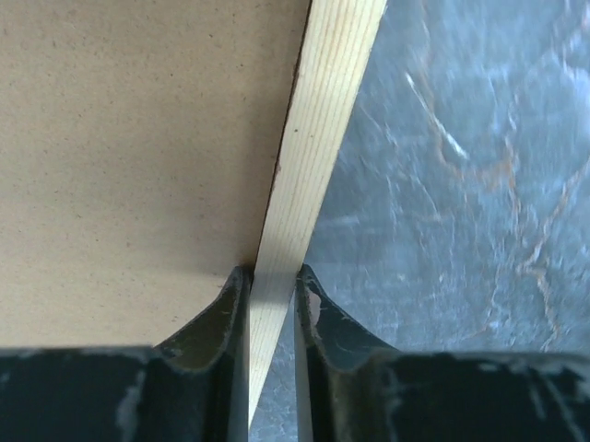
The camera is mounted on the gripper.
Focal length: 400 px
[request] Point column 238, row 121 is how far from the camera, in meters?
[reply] 0.112m
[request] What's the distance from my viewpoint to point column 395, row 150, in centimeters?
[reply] 12.3cm
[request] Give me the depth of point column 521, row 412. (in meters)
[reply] 0.031m
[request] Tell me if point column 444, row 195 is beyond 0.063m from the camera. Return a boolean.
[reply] true
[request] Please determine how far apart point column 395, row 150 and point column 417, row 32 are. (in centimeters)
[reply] 3.4cm
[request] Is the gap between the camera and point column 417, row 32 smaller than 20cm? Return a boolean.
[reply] true
